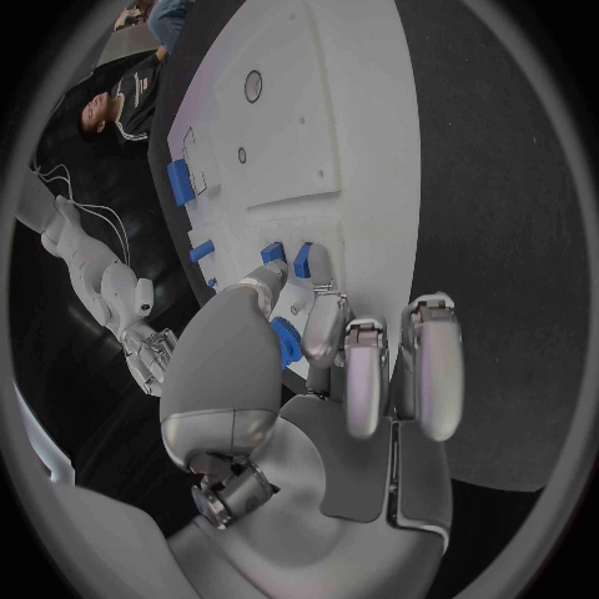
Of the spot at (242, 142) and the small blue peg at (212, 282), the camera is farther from the small blue peg at (212, 282).
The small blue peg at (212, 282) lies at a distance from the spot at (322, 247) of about 24.3 centimetres.
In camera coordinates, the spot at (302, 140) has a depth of 9.3 centimetres.
